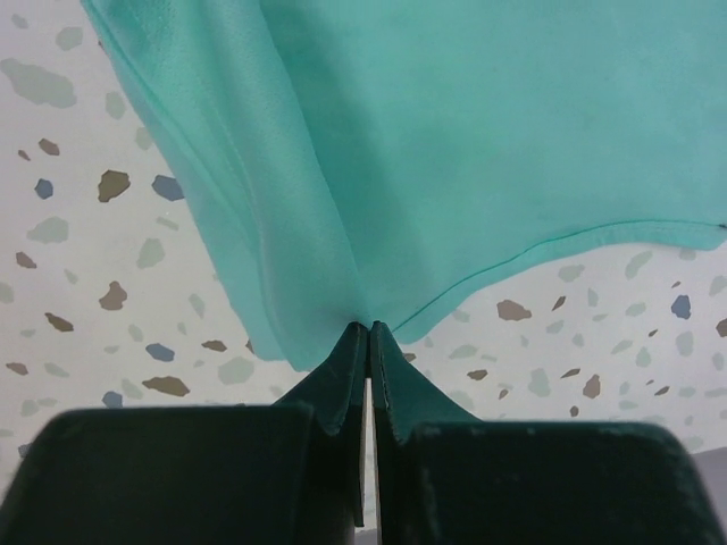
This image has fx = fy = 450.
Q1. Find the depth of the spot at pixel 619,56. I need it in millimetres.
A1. 192

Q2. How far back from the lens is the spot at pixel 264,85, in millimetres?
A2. 155

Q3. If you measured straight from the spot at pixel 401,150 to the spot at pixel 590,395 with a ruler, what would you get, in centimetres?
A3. 20.9

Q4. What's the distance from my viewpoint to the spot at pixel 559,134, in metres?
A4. 0.207

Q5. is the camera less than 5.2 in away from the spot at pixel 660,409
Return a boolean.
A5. false

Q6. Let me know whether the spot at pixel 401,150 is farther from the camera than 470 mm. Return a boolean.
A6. false

